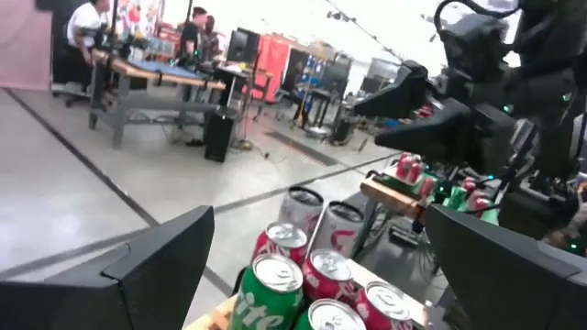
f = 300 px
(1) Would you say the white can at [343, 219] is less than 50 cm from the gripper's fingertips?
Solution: yes
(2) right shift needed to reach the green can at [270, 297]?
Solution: no
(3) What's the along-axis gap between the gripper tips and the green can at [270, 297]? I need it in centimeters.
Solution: 12.2 cm
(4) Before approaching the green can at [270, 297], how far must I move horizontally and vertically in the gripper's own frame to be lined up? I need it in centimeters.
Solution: left by 3.4 cm, down by 15.4 cm
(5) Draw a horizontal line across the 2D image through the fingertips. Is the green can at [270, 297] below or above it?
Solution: below
